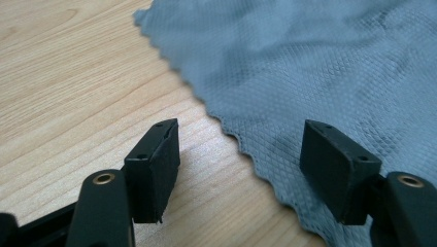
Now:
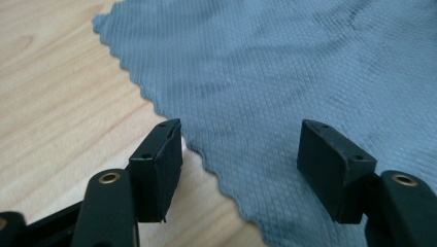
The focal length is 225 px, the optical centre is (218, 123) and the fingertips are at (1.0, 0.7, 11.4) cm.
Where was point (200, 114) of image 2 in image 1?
[235, 102]
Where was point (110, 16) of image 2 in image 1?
[150, 11]
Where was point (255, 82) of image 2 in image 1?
[286, 73]
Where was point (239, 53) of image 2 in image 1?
[271, 47]
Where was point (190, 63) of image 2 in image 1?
[225, 55]
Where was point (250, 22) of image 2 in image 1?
[282, 21]
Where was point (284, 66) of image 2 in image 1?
[316, 59]
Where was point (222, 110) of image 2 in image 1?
[255, 96]
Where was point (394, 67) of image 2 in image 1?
[419, 69]
